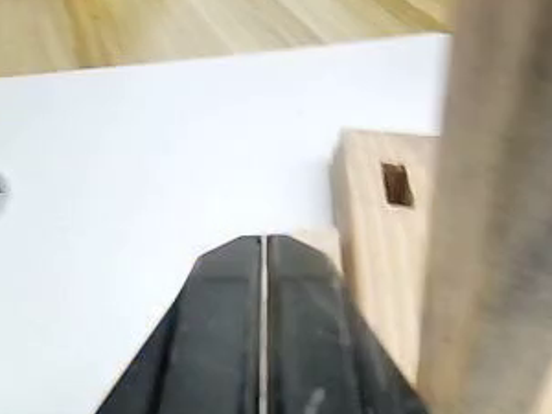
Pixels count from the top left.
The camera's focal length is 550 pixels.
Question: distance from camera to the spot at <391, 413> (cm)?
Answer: 6.2 centimetres

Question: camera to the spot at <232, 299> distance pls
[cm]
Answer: 7.4 centimetres

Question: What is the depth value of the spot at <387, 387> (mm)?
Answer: 65 millimetres

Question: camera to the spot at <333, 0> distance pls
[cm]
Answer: 53.7 centimetres

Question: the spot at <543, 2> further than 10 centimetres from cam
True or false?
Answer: false

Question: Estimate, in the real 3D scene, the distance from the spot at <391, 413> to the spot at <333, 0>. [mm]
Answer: 525 millimetres

